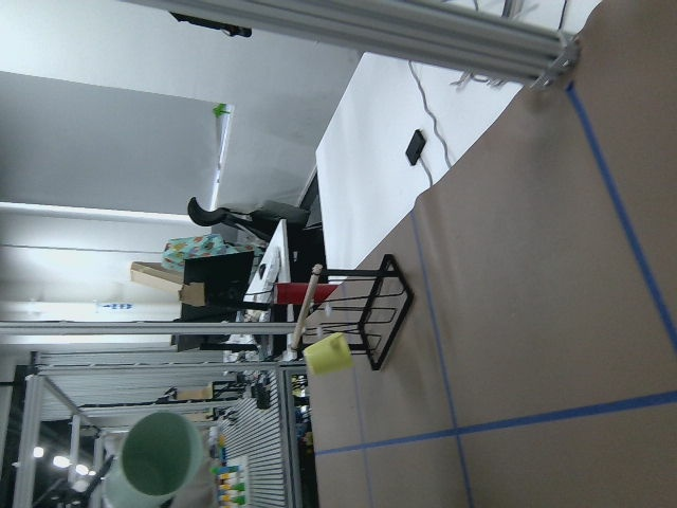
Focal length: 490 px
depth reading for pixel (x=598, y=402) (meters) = 0.532
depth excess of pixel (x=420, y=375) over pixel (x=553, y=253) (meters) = 0.279
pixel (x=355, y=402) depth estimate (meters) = 1.090
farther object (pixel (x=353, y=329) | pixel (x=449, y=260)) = pixel (x=353, y=329)
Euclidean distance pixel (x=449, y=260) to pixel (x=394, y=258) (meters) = 0.172
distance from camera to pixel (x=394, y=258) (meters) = 0.978
